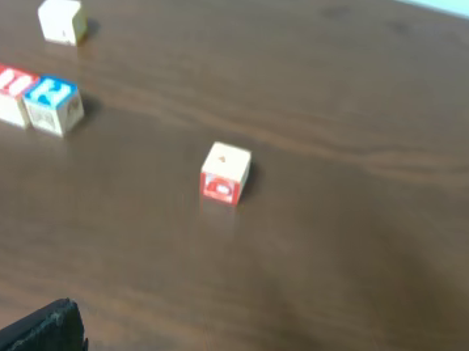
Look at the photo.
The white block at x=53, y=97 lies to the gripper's left.
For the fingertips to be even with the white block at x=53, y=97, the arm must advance 24.2 cm.
